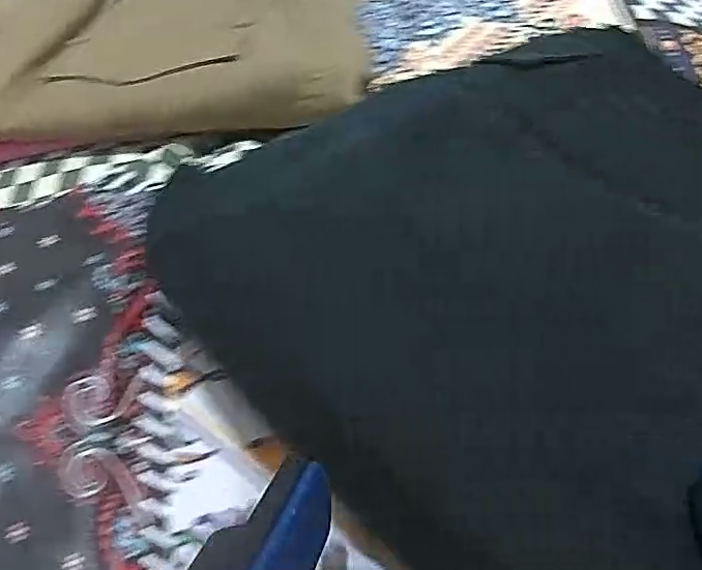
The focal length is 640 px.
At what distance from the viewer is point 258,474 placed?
0.207 metres

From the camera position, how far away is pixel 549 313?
131mm

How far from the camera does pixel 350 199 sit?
0.530 ft

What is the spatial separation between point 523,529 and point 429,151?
0.340 feet

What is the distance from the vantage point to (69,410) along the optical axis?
21.6 centimetres

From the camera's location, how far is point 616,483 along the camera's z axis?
0.349ft

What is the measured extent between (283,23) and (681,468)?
12.31 inches

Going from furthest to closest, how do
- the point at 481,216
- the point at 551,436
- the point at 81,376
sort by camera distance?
the point at 81,376
the point at 481,216
the point at 551,436

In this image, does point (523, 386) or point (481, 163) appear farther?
point (481, 163)

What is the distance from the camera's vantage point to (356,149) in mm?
175

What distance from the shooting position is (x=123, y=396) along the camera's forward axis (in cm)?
22.6

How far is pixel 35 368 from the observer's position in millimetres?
221

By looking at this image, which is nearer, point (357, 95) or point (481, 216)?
point (481, 216)

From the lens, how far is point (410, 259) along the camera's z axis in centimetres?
14.6

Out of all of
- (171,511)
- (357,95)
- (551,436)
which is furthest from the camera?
(357,95)

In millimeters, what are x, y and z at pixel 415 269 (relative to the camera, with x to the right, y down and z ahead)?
(15, -4, 145)

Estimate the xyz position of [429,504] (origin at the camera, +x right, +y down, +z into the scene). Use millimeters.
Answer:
(14, 41, 115)

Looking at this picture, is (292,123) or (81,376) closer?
(81,376)

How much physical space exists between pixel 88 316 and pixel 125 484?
0.224ft

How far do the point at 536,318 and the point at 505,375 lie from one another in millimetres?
15

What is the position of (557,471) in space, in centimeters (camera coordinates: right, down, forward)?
(3.7, 3.5, 11.1)

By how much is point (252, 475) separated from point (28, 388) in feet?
0.303
